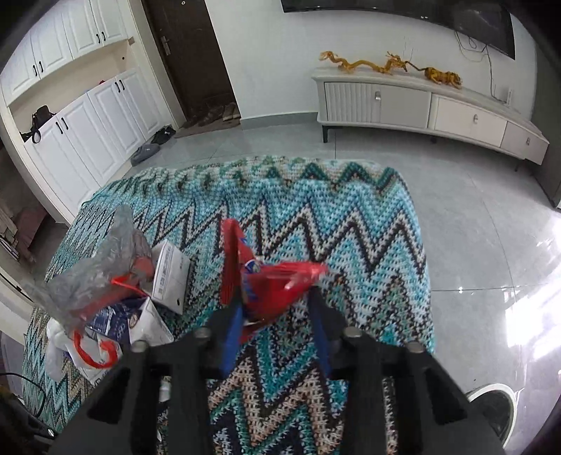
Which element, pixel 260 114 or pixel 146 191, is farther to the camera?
pixel 260 114

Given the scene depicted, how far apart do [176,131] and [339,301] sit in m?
2.423

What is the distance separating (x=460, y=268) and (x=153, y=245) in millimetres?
855

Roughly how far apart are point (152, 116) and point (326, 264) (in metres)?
2.464

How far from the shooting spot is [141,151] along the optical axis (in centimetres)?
162.2

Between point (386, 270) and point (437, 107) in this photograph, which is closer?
point (386, 270)

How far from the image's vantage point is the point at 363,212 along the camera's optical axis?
17.8 cm

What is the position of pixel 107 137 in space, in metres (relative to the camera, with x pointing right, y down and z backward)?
(-1.494, -0.871, -1.303)

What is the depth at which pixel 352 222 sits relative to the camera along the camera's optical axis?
0.175m

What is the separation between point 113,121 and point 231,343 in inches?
86.33

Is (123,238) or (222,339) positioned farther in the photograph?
(123,238)

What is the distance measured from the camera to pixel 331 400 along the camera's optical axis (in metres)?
0.098

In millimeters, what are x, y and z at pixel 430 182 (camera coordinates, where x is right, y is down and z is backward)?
(729, -255, -813)

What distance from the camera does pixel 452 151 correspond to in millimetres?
930

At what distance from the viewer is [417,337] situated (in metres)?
0.108

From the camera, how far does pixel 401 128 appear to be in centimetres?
93.6

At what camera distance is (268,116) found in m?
1.375
